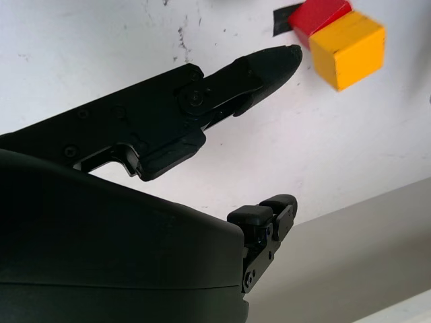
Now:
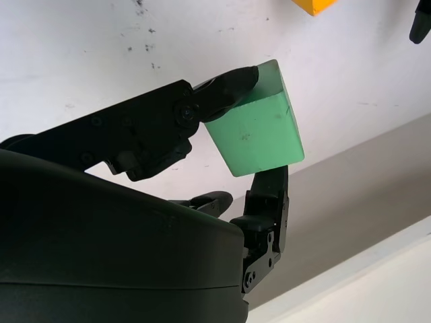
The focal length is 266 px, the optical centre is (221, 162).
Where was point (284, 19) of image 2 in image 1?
[313, 84]
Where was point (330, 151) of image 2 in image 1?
[355, 197]
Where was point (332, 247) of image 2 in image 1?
[355, 297]
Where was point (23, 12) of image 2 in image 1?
[106, 80]
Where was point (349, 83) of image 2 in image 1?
[374, 137]
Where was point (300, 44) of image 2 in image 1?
[327, 103]
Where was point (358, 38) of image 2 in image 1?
[383, 99]
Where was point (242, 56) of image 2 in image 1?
[274, 113]
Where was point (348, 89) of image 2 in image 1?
[373, 142]
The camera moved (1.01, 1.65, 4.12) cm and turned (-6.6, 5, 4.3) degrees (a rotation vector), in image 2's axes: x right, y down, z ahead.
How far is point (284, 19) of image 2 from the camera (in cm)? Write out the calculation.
In image 1: (313, 84)
Lens distortion: small
Without the rotation = (313, 84) rotated by (6.6, -5, -4.3) degrees = (284, 46)
Disparity in y = 46 − 19 = 27 px
Pixels from centre = 46 − 162 = -116 px
Depth = (focal length × move down − pixels from centre × move ahead) / disparity = (266 × 1.65 − (-116) × 4.12) / 27 = (438.9 − (-477.92)) / 27 = 916.82 / 27 = 34.0 cm
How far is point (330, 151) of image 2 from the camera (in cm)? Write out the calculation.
In image 1: (355, 197)
Lens distortion: small
Without the rotation = (355, 197) rotated by (6.6, -5, -4.3) degrees = (327, 157)
Disparity in y = 157 − 151 = 6 px, too small to triangulate
Estimated depth ≈ 71.8 cm
